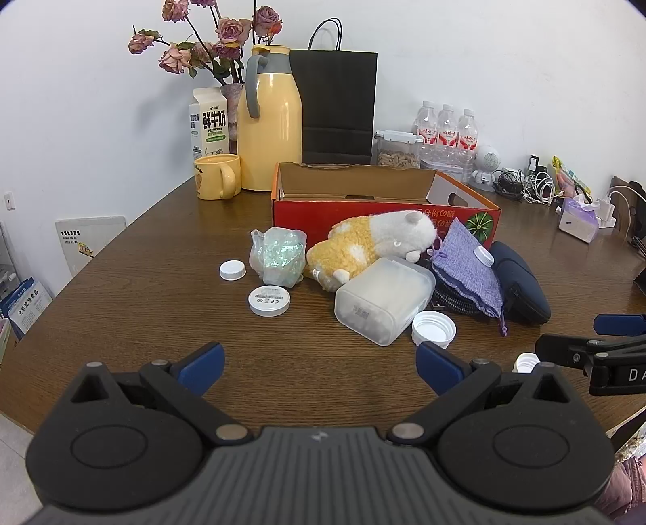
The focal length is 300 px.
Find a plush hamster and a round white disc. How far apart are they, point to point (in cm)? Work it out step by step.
Plush hamster: pixel (371, 244), depth ≈ 30.4 cm
Round white disc: pixel (269, 299), depth ≈ 28.6 cm
Gap in the image plane ≈ 11.5 cm
Depth gap = 30.4 - 28.6 = 1.8 cm
Distance = √(gap in the image plane² + depth gap²) = √(11.5² + 1.8²) = 11.6 cm
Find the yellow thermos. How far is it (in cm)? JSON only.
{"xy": [270, 125], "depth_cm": 53.2}
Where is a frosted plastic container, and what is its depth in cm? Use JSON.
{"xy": [383, 301], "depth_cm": 24.5}
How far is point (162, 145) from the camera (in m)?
0.78
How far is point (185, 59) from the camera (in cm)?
47.8
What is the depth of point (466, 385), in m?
0.08
